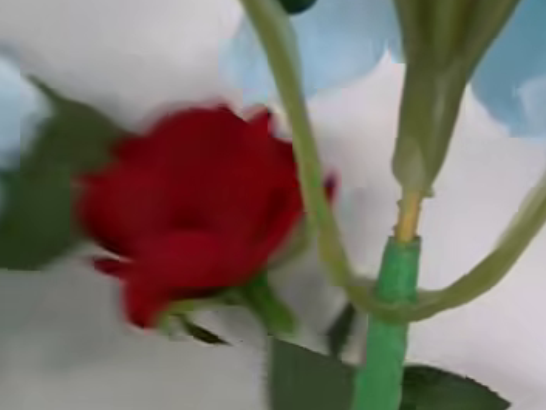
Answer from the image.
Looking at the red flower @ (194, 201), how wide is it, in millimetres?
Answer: 74 millimetres
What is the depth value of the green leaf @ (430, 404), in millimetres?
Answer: 217 millimetres
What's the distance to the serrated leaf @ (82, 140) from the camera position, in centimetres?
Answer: 24.1 centimetres
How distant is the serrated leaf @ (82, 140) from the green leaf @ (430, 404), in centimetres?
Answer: 16.9 centimetres
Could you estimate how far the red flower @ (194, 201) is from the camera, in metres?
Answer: 0.194 metres
